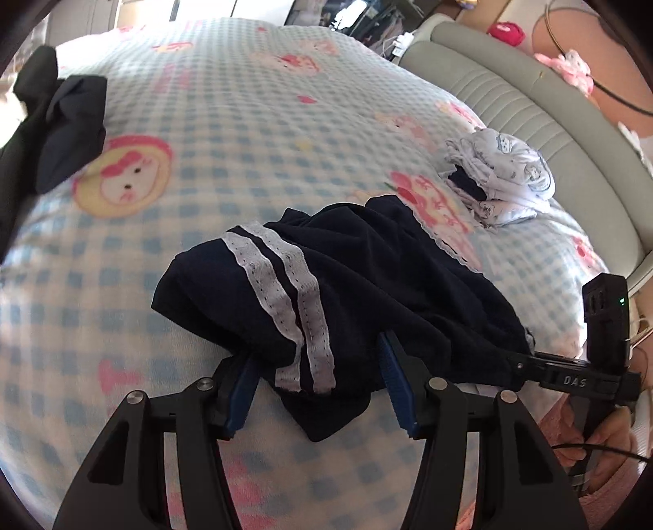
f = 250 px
What is the depth value of point 133,316? Tell me briefly.

Around 114 mm.

Depth of point 264,162 from the viewer? Tell me briefly.

230 mm.

Has point 412,183 got more than 500 mm of space between it and the camera? Answer yes or no.

No.

Which of point 435,140 and point 132,363 is at the greater distance from the camera? Tell me briefly.

Point 435,140.

What's the camera depth reading for point 367,79? Tell me briefly.

581 mm or so.

Has point 491,406 got more than 100 mm of space between it and the camera? Answer yes or no.

No.

What's the straight distance from point 132,363 over to point 367,79? Tell me briefly.

About 820 mm.

